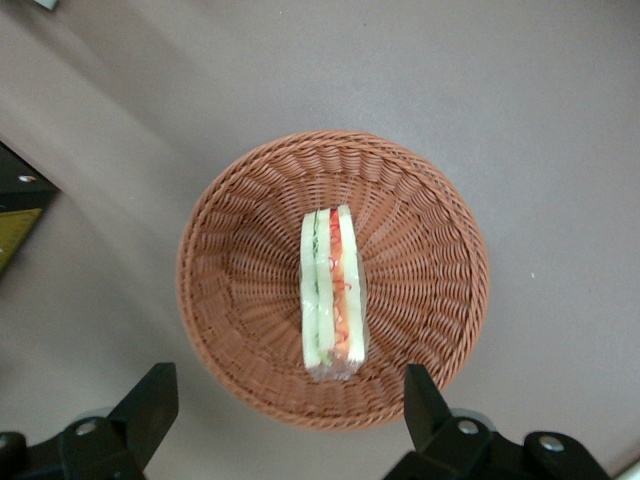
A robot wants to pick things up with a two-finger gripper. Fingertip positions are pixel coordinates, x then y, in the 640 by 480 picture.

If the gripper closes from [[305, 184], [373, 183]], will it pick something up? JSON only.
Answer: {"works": false, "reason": "misses"}

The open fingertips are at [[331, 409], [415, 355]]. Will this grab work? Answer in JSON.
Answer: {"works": false, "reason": "misses"}

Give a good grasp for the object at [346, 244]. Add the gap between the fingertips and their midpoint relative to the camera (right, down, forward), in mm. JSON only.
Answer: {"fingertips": [[294, 323], [372, 327]], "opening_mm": 64, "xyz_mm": [9, 66, 320]}

